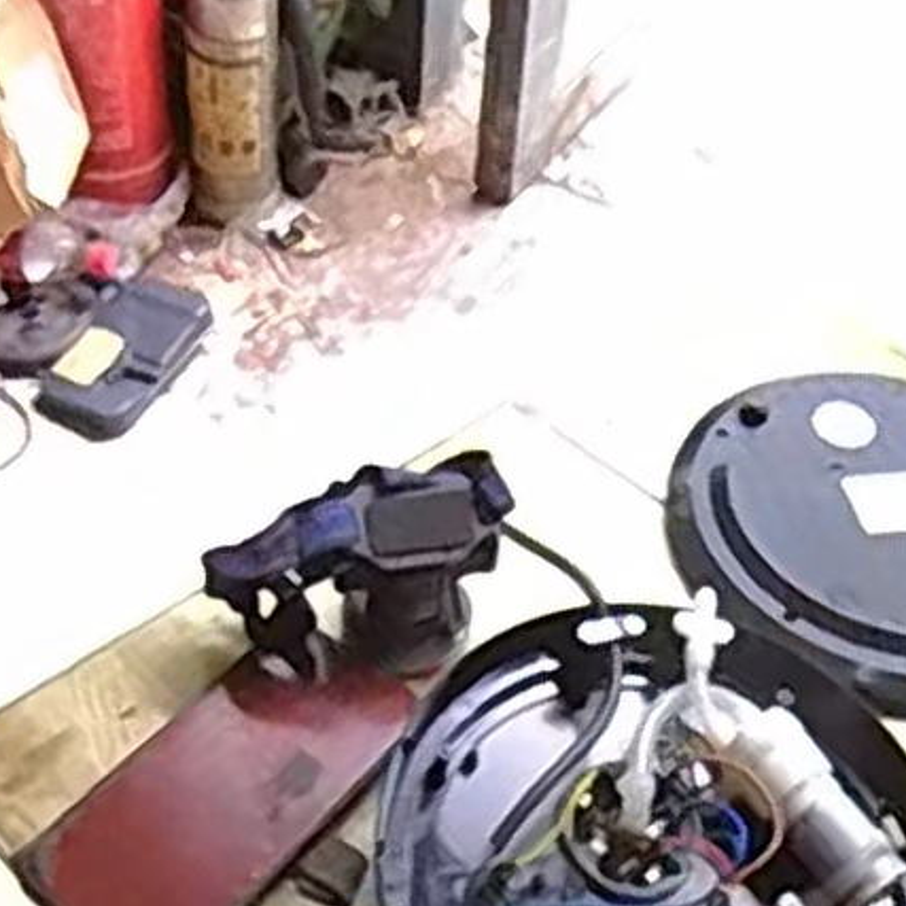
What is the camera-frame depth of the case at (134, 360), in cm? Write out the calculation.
Edges: (175, 286), (77, 436)
Real size parallel to the image plane: about 16.8 cm
Size in the image = sqrt((175 - 77)^2 + (436 - 286)^2) = 179 px
Focal length: about 1540 px
Distance from the camera = focal length * real size / size in the image = 1540 * 16.8 / 179 = 144.5 cm
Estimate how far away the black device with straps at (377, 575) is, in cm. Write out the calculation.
Edges: (202, 565), (496, 565)
Real size parallel to the image plane: about 12.5 cm
Size in the image = 496 - 202 = 294 px
Distance from the camera = focal length * real size / size in the image = 1540 * 12.5 / 294 = 65.5 cm
